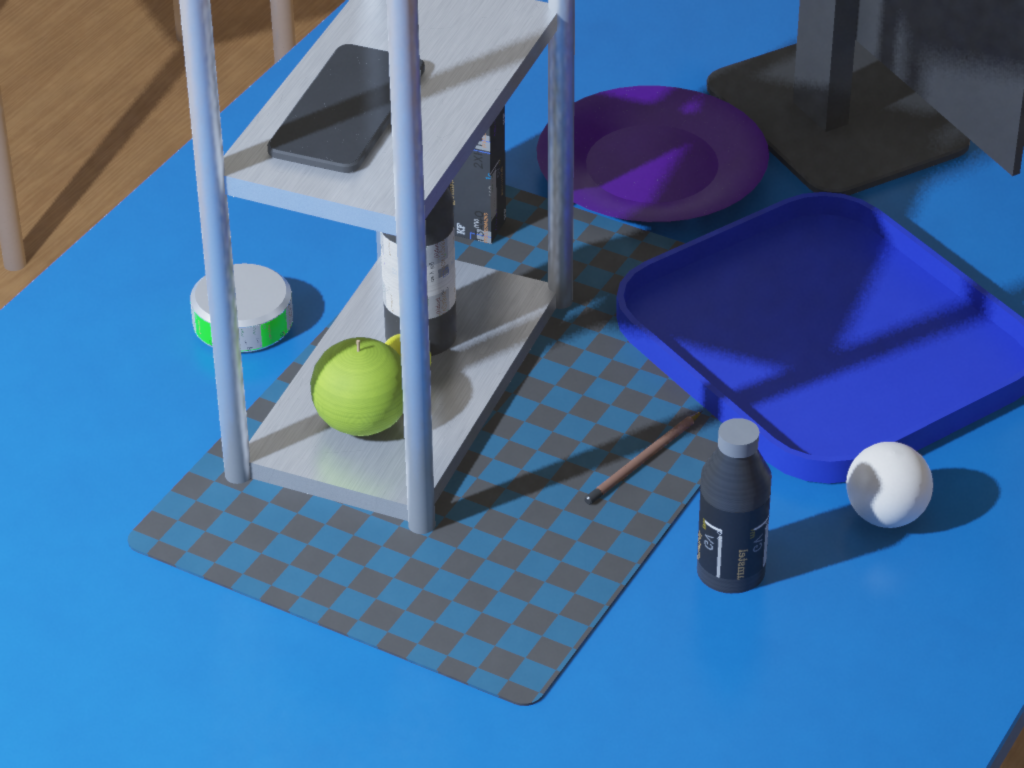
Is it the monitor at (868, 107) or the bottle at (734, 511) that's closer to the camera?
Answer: bottle
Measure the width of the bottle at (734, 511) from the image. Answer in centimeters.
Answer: 5
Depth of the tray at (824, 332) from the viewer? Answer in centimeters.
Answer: 245
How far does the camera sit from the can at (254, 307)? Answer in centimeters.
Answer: 243
